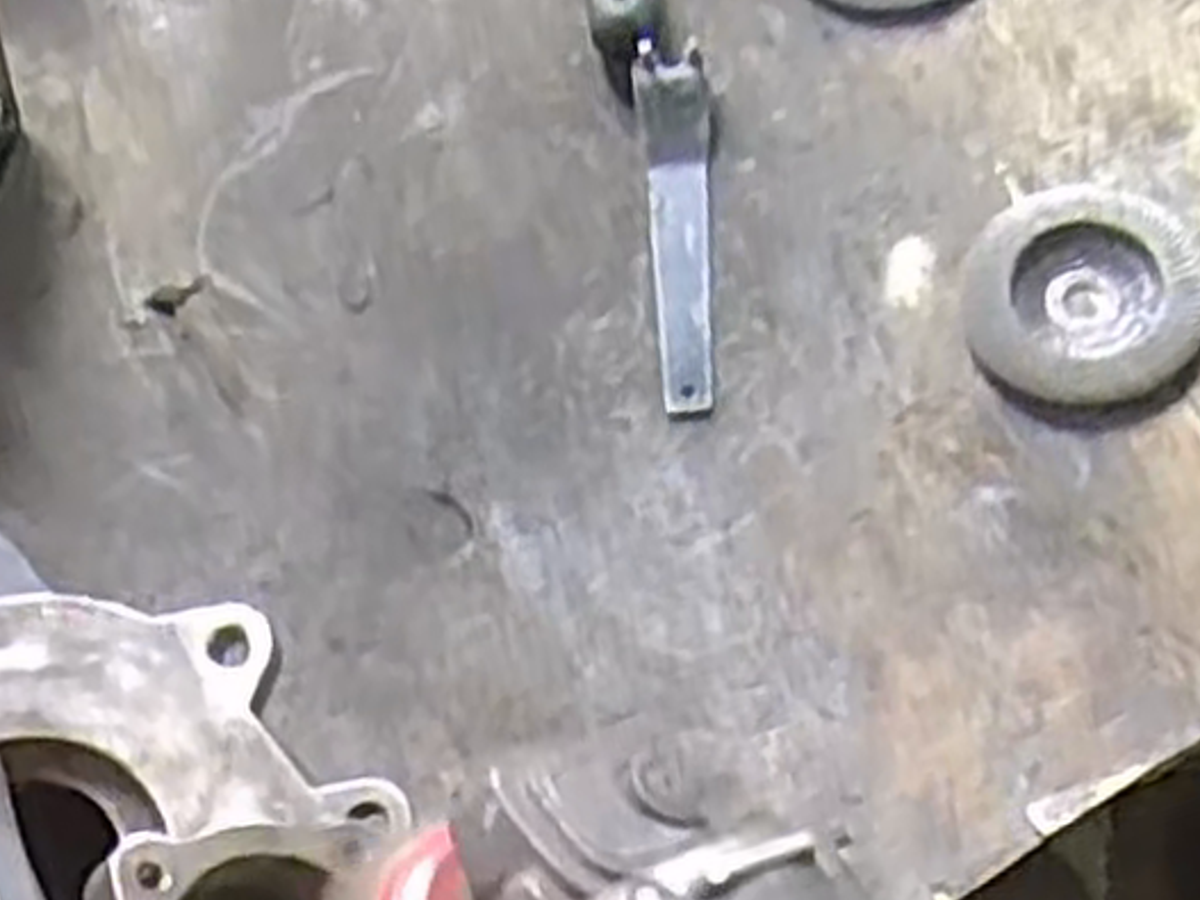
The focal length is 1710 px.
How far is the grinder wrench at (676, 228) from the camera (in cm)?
70.8
